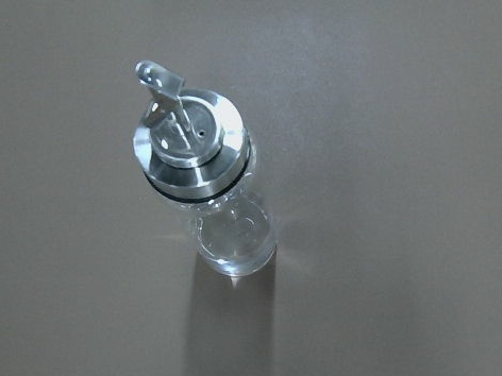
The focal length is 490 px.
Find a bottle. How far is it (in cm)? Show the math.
Position in the image: (194, 149)
Edges: (154, 187), (250, 141)
Size in pixels = sqrt((250 - 154)^2 + (187 - 141)^2) = 106 px
Physical size ≈ 4.9 cm
Depth = focal length * physical size / size in pixels = 490 * 4.9 / 106 = 22.7 cm
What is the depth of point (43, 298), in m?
0.373
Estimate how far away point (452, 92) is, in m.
0.410
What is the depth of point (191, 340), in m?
0.360
